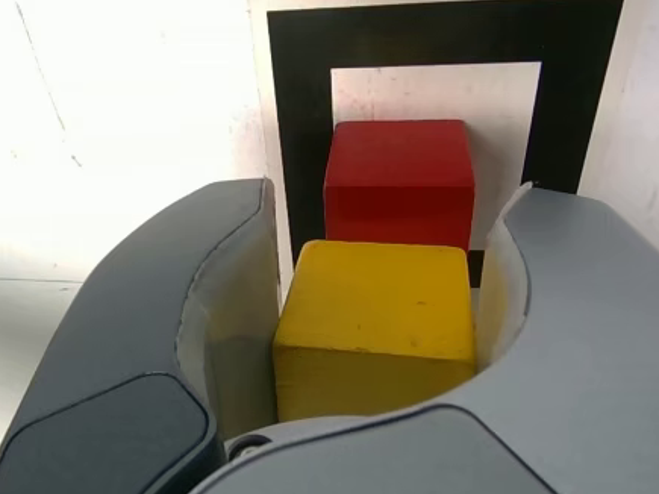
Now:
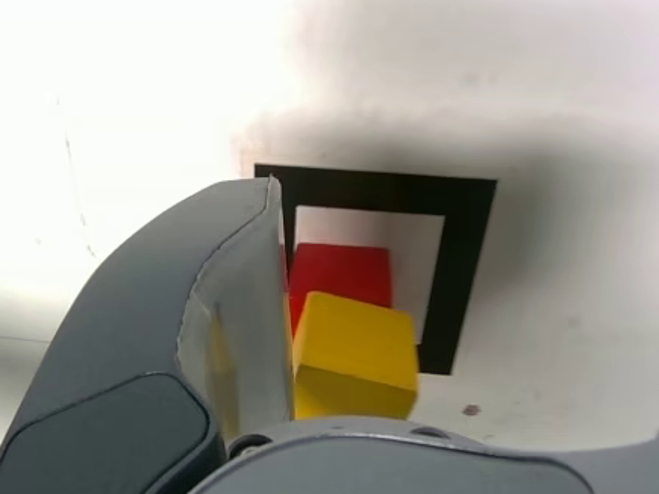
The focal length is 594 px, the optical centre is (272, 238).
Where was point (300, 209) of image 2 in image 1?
[336, 73]
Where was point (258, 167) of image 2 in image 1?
[272, 16]
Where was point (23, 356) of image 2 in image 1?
[25, 302]
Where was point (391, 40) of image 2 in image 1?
out of view
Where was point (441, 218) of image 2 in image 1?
[537, 65]
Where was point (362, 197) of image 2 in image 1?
[422, 45]
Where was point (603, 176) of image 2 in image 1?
out of view
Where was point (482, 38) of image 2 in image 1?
out of view
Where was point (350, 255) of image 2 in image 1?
[410, 130]
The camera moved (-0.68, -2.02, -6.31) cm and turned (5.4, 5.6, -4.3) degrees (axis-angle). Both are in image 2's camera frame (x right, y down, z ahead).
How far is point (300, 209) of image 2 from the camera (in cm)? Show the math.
Same point in image 1: (336, 73)
Lens distortion: small
Without the rotation = (336, 73) rotated by (-5.4, -5.6, 4.3) degrees = (287, 136)
Parallax in y = 136 - 209 = -73 px
Pixels from centre = 136 - 238 = -102 px
Depth = (focal length * move down - pixels from centre * move ahead) / parallax = (594 * (-2.02) - (-102) * (-6.31)) / (-73) = (-1199.88 - 643.62) / (-73) = -1843.5 / (-73) = 25.3 cm
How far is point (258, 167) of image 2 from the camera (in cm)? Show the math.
Same point in image 1: (272, 16)
Lens distortion: small
Without the rotation = (272, 16) rotated by (-5.4, -5.6, 4.3) degrees = (229, 76)
Parallax in y = 76 - 167 = -91 px
Pixels from centre = 76 - 238 = -162 px
Depth = (focal length * move down - pixels from centre * move ahead) / parallax = (594 * (-2.02) - (-162) * (-6.31)) / (-91) = (-1199.88 - 1022.22) / (-91) = -2222.1 / (-91) = 24.4 cm
